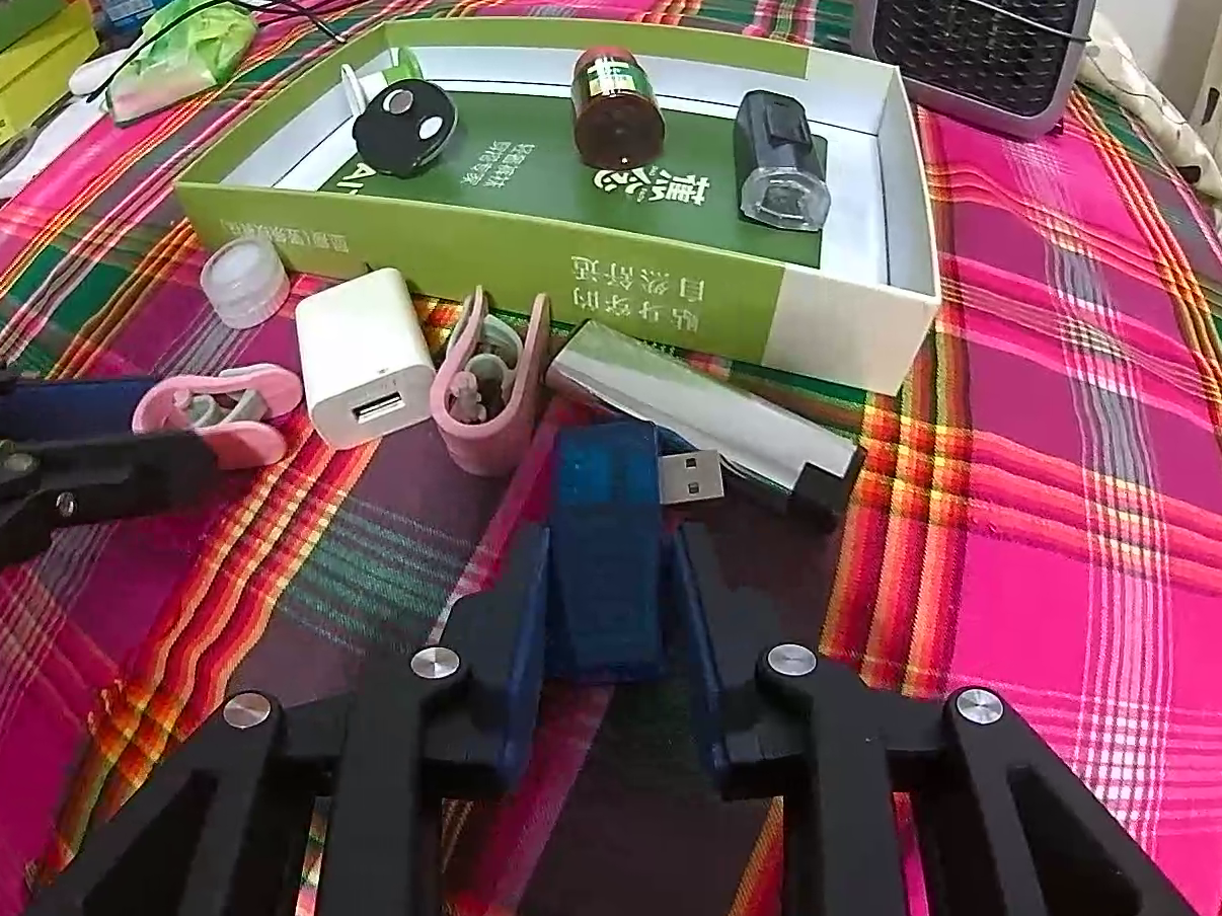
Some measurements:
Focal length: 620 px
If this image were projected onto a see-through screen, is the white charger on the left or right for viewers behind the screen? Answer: Right
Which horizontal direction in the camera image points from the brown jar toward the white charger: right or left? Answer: Left
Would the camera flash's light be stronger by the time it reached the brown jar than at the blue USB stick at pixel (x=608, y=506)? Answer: No
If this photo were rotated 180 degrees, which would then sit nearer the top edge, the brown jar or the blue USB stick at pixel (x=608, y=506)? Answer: The blue USB stick
